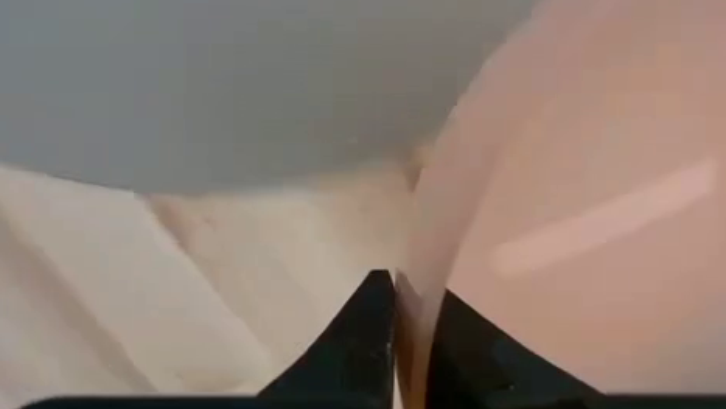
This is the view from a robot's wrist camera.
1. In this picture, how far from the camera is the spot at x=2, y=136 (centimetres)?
17.6 cm
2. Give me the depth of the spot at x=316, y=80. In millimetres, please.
190 mm
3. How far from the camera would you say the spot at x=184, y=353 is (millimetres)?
212 mm
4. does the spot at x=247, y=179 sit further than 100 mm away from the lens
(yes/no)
Yes
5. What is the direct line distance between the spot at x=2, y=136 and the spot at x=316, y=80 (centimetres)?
11.5 cm
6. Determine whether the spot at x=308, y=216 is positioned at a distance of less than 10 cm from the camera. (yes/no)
No
